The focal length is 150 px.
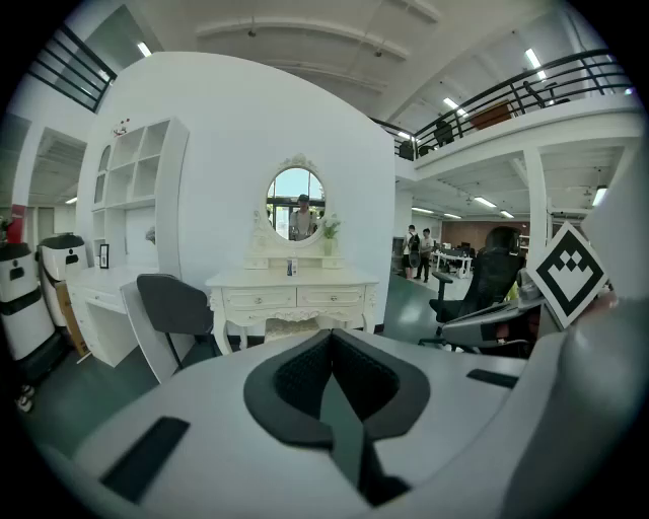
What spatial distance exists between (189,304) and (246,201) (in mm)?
803

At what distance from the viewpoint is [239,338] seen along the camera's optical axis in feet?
3.669

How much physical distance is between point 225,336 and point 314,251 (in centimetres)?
84.5

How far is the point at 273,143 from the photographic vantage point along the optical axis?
3.388ft

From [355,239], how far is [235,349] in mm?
1419

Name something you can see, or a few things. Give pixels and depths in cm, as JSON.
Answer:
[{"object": "table", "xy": [295, 296], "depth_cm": 82.2}, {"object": "stool", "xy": [295, 327], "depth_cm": 97.1}]

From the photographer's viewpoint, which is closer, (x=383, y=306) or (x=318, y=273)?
(x=318, y=273)

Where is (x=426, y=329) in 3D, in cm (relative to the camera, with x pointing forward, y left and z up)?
(159.9, -120.1, -92.9)

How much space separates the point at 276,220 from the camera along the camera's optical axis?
1.138 meters

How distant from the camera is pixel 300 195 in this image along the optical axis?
116.6 cm

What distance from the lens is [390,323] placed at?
5.799ft

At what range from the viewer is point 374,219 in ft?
4.426

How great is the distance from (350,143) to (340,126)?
7.61 inches

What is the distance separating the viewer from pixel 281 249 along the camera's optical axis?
113.1 cm

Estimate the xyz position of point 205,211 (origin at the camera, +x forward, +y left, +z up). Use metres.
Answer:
(0.973, 0.950, 0.336)

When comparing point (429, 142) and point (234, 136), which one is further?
point (429, 142)

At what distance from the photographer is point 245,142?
38.40 inches

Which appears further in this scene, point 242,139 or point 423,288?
point 423,288
